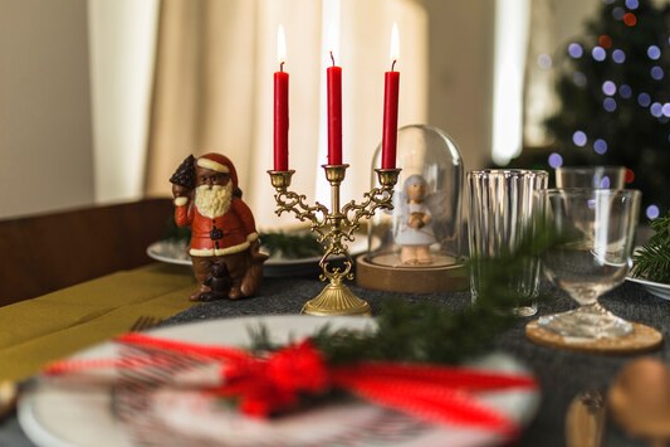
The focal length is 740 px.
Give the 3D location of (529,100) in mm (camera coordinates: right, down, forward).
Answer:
(1759, -1112, 6630)

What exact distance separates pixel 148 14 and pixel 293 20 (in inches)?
24.9

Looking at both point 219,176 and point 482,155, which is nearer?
point 219,176

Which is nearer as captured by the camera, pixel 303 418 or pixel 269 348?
pixel 303 418

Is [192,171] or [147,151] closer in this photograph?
[192,171]

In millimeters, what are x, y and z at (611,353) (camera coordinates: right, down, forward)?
(250, 117, 666)

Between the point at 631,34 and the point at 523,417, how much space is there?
3587 mm

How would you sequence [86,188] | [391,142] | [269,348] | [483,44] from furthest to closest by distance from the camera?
1. [483,44]
2. [86,188]
3. [391,142]
4. [269,348]

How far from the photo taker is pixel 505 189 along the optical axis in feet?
2.90

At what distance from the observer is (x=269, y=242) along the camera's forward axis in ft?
3.86

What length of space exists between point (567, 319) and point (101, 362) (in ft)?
1.52

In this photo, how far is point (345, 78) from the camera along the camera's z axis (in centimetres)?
344

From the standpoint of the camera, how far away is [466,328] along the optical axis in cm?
57

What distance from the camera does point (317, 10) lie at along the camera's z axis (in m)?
2.82

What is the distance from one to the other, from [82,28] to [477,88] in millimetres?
3246

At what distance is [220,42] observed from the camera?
2.31 meters

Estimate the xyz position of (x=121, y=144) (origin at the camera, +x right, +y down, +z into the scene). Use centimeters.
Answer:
(-66, -24, 227)

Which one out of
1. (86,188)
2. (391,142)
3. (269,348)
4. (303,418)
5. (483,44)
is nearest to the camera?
(303,418)

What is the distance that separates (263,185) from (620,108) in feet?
6.49

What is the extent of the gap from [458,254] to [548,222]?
421 millimetres

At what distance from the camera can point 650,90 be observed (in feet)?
11.8

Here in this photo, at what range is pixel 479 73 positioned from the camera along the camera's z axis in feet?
15.6

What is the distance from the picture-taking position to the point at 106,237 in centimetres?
134
